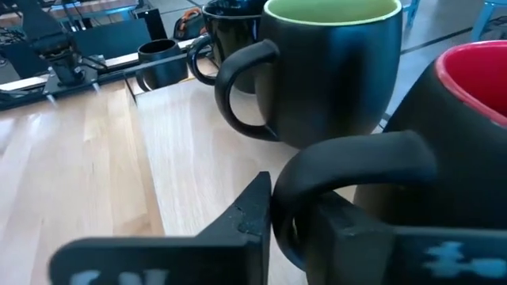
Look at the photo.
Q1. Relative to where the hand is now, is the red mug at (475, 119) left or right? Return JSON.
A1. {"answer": "right"}

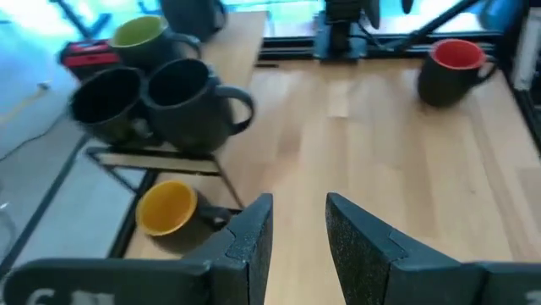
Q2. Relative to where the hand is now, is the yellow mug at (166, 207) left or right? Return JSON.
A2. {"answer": "left"}

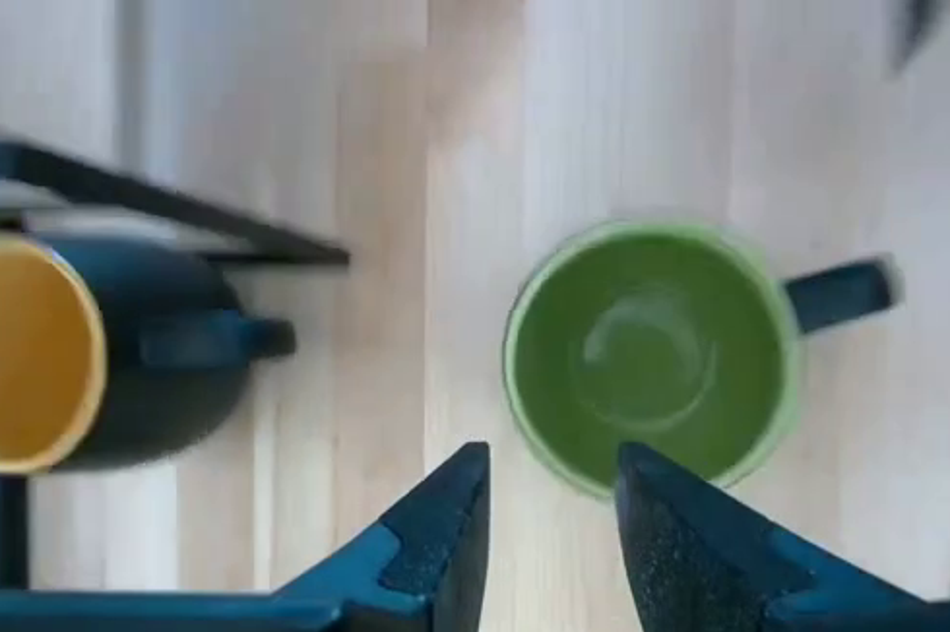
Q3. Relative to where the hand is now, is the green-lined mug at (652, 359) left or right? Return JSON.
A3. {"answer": "right"}

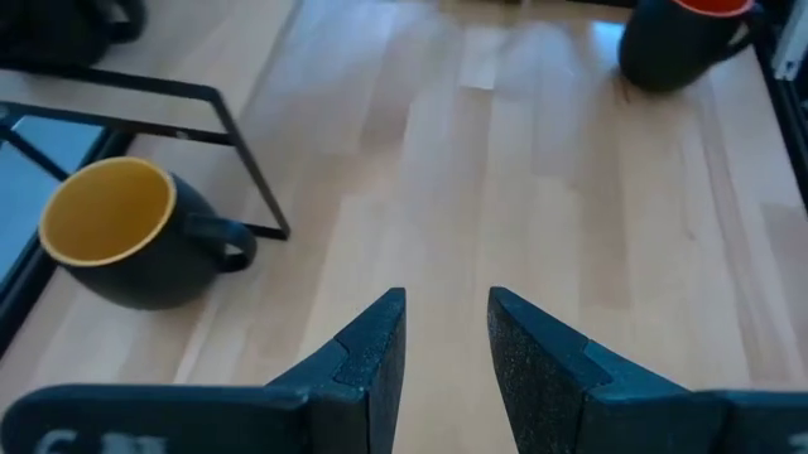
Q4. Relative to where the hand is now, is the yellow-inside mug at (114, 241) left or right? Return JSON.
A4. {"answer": "left"}

